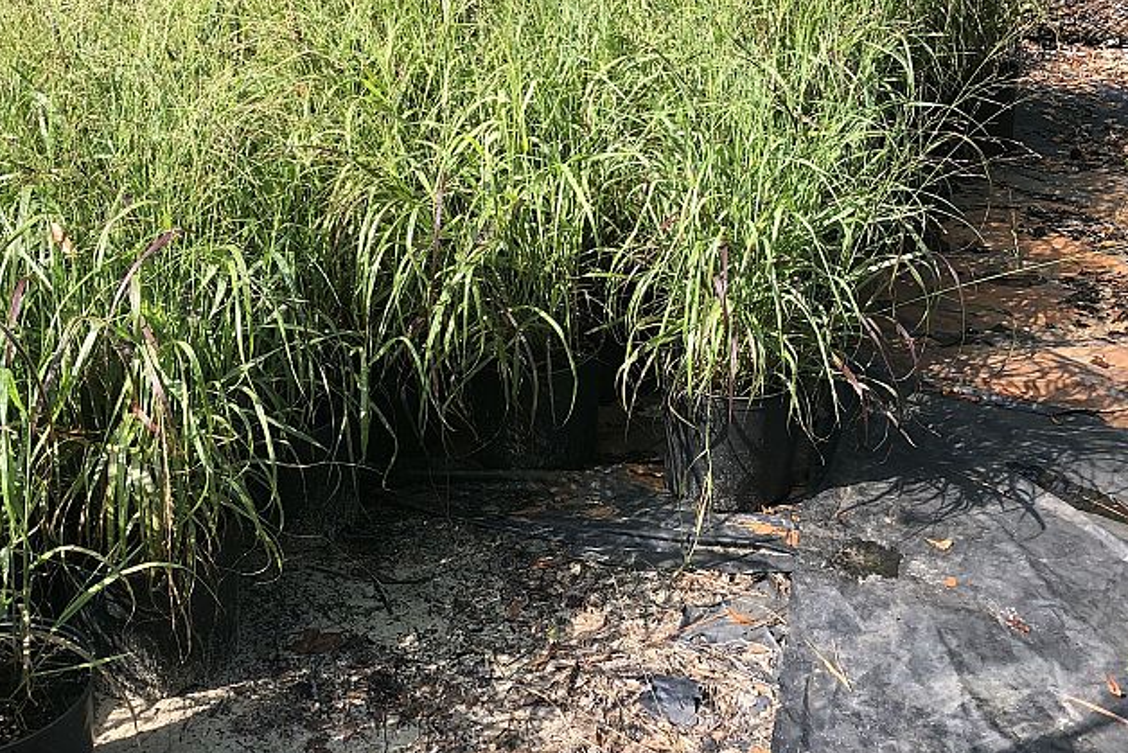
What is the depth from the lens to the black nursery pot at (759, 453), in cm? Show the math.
Edge pixels: (665, 450), (829, 450)
Real span parallel to the image plane ≈ 32.9 cm
Apparent span = 829 − 665 = 164 px
Focal length ≈ 1450 px
Depth = focal length × real span ÷ apparent span = 1450 × 32.9 ÷ 164 = 290.9 cm
